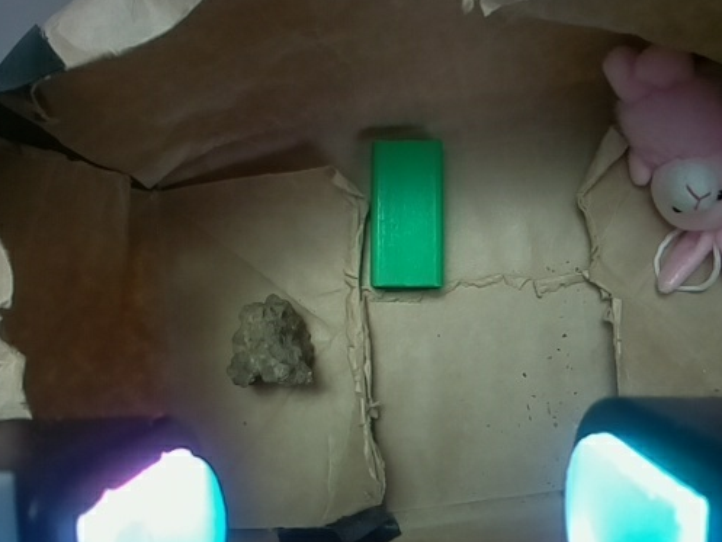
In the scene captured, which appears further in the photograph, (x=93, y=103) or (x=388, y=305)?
(x=388, y=305)

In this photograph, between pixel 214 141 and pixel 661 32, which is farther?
pixel 214 141

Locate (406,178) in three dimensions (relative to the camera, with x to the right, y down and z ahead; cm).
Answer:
(1.9, -3.8, 19.9)

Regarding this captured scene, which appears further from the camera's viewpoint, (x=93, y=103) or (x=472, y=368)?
(x=472, y=368)

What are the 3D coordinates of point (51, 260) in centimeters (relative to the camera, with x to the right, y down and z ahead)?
(-10.1, -0.3, 15.4)

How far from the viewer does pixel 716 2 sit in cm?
10.1

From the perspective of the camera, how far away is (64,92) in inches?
5.02

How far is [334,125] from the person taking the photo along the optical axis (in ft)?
0.673

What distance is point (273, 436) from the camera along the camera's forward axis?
19.6cm

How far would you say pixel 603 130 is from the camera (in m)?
0.197

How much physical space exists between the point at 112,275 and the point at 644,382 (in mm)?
215

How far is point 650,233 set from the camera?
0.624ft

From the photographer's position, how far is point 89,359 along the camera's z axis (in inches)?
6.89

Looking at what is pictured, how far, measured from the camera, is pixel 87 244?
172 millimetres

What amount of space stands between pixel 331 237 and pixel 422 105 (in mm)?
67

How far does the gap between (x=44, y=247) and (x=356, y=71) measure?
0.124 m

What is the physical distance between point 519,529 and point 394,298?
104 mm

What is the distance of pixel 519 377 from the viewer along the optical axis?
7.53 inches

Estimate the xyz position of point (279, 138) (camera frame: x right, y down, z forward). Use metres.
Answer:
(-0.035, -0.057, 0.208)

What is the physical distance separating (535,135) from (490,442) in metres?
0.130
